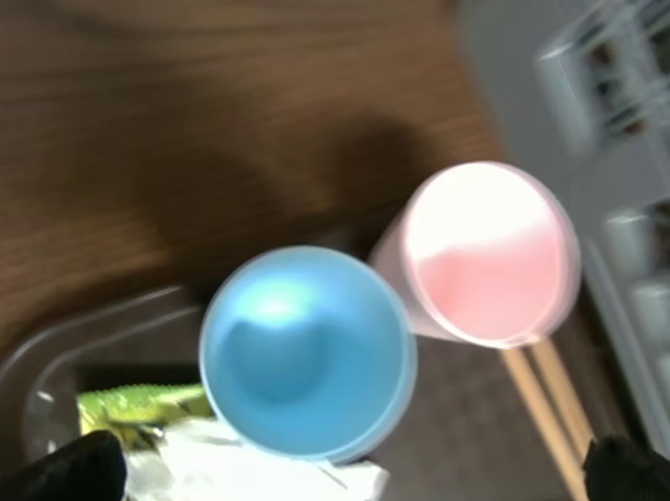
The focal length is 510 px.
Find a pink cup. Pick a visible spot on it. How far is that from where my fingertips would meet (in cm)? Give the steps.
Where the fingertips would meet: at (354, 461), depth ≈ 9.5 cm
Pink cup: at (475, 252), depth ≈ 25.5 cm
Forward = object depth − fingertip depth = 25.5 − 9.5 = 16.0 cm
Right of the fingertips ≈ 5.9 cm
Down from the fingertips ≈ -4.9 cm
Total distance = √(forward² + right² + down²) = √(16.0² + 5.9² + (-4.9)²) = 17.7 cm
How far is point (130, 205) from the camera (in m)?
0.251
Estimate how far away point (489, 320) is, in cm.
23.1
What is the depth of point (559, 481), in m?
0.289
